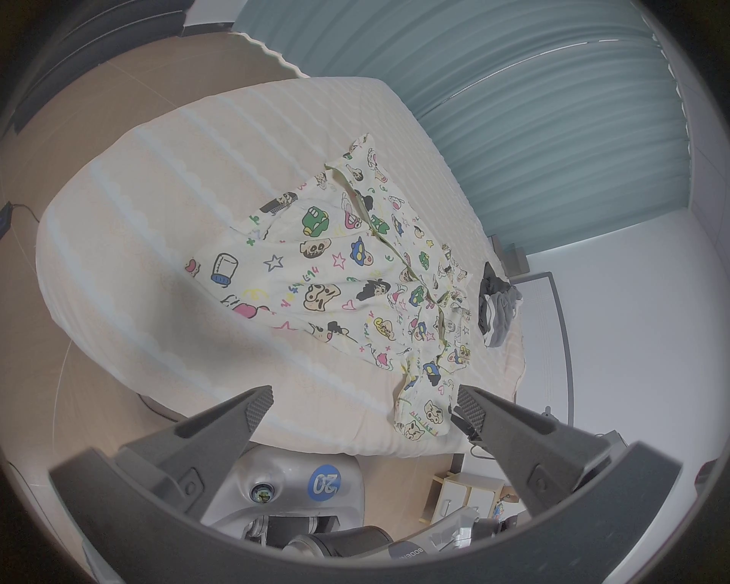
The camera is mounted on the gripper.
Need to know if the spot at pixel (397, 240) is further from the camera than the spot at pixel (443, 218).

No

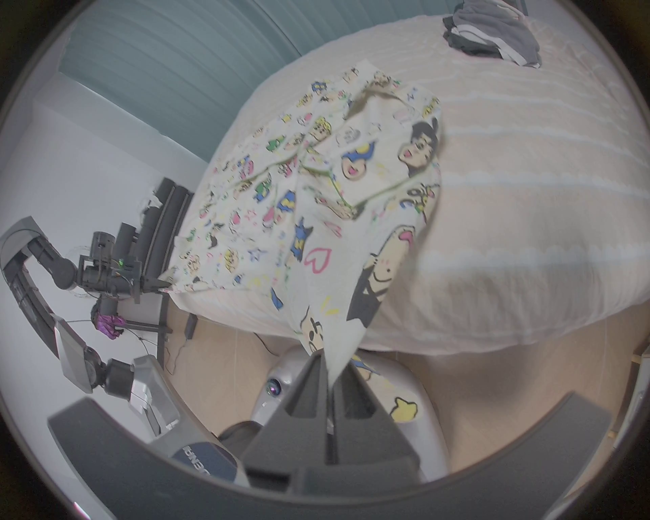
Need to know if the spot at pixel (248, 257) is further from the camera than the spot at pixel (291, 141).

No

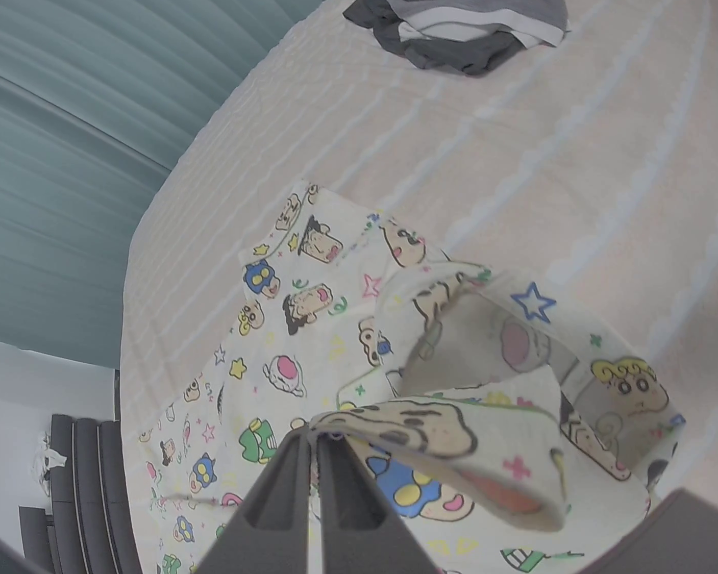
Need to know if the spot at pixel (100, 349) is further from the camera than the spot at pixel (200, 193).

Yes

